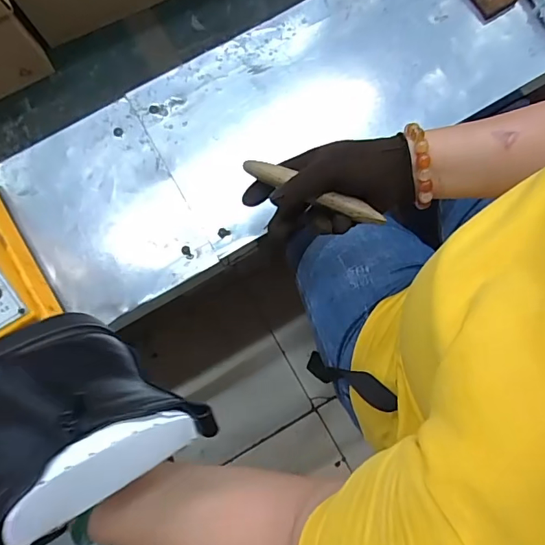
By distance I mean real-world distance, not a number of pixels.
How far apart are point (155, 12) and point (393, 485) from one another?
0.627 metres

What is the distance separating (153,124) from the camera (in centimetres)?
55.8

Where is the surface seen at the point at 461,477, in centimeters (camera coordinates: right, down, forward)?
(6.9, 7.5, 16.6)

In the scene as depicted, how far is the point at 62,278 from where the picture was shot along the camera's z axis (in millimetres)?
531

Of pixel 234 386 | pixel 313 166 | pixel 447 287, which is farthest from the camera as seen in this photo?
pixel 234 386

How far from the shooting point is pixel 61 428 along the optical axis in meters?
0.273

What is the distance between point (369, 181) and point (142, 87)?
32.3cm

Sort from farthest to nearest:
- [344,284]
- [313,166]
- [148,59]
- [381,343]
[148,59]
[344,284]
[381,343]
[313,166]

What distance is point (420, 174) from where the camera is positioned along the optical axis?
0.387m

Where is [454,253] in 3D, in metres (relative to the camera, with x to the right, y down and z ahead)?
(0.111, -0.012, 0.280)

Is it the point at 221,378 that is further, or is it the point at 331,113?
the point at 221,378

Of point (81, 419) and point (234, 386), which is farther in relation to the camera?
point (234, 386)

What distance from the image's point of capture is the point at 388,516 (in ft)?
0.648

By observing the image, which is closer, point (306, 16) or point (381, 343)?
point (381, 343)

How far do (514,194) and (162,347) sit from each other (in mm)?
1113

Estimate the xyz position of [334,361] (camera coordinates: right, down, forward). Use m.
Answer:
(0.072, 0.103, 0.532)

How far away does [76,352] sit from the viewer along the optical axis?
1.149ft

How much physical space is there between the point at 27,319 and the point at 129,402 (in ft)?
0.752

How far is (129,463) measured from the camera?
27.8cm

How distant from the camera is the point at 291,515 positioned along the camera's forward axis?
1.072ft

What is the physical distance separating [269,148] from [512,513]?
473 millimetres

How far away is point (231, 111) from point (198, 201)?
0.378 ft

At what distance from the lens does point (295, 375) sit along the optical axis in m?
1.235
